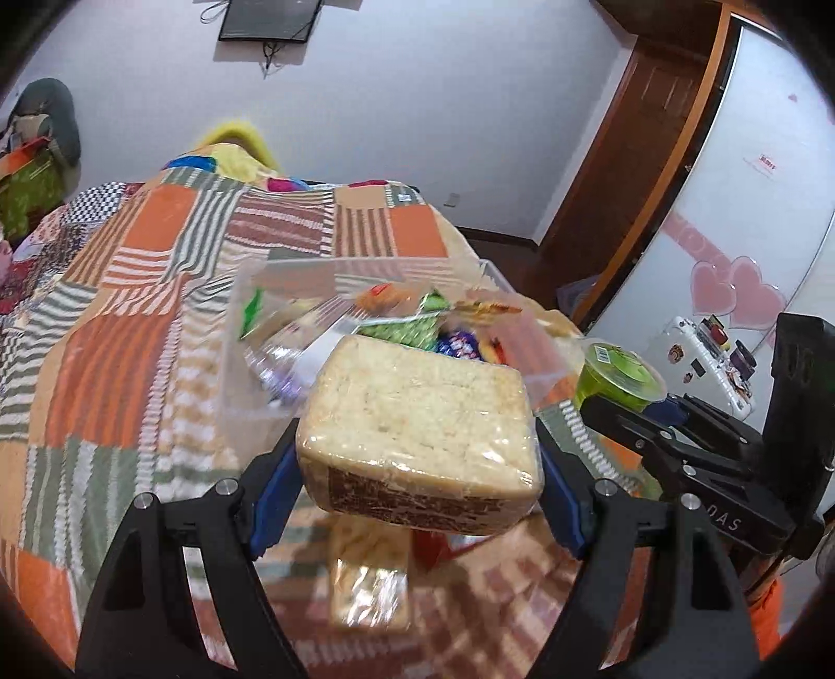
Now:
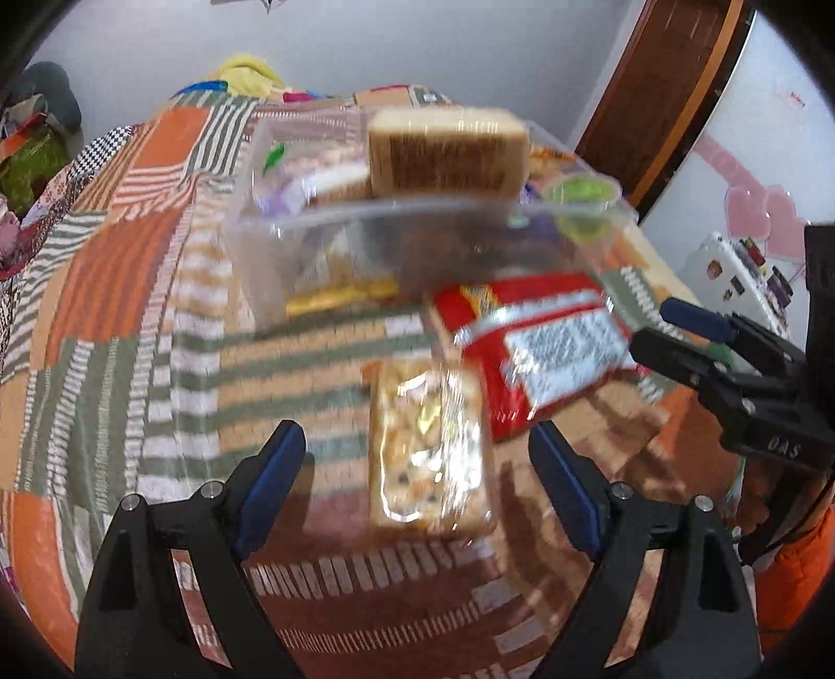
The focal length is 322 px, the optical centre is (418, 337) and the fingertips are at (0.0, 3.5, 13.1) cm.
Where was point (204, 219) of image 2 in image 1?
[191, 350]
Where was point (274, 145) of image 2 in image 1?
[252, 296]
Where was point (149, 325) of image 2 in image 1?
[146, 442]
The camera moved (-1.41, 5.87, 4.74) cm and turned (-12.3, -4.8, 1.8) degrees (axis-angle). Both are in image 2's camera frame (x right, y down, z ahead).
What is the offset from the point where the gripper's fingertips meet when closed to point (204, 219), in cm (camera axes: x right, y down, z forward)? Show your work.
In image 1: (191, 350)
Lens distortion: too large to triangulate
Depth by eye: about 19.9 cm
Right of the camera: about -16.8 cm
Down from the camera: about -9.3 cm
Offset = (right, down, depth) - fingertips = (-16.8, -9.3, 19.9) - (0.0, 3.5, 13.1) = (-16.8, -12.8, 6.8) cm
Between the fingers? no
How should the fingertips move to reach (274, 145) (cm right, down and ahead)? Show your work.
In image 1: (252, 296)
Lens distortion: too large to triangulate
Depth by eye: about 18.8 cm
Right of the camera: about -10.6 cm
Down from the camera: about -14.1 cm
Offset = (right, down, depth) - fingertips = (-10.6, -14.1, 18.8) - (0.0, 3.5, 13.1) = (-10.6, -17.6, 5.7) cm
Between the fingers? no
